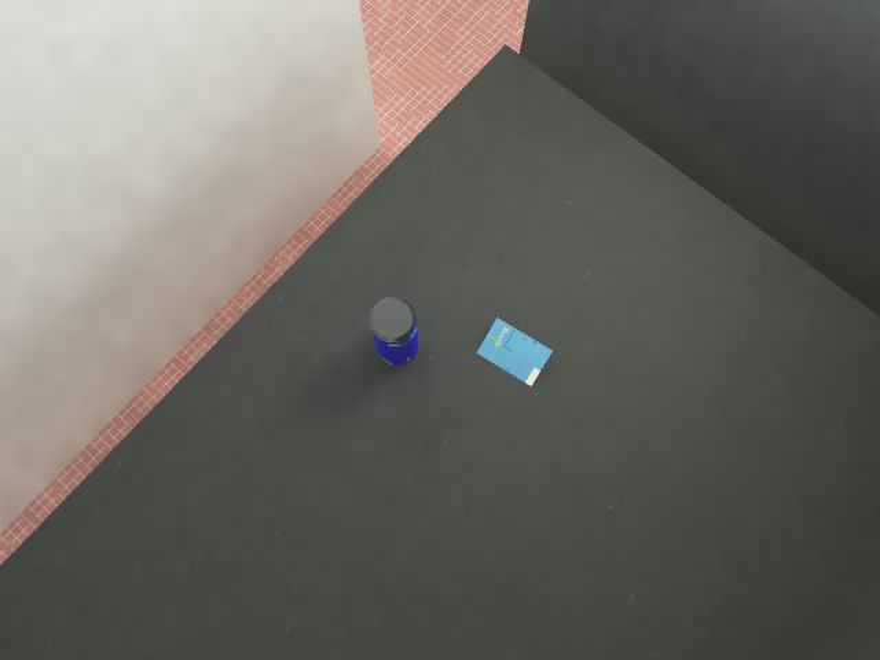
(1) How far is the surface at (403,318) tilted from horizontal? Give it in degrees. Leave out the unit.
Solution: 0
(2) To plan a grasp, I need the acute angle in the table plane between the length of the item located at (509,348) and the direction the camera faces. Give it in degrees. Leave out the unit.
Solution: 60
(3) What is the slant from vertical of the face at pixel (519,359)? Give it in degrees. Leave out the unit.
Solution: 60
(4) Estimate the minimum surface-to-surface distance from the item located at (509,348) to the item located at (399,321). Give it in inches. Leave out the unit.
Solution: 3
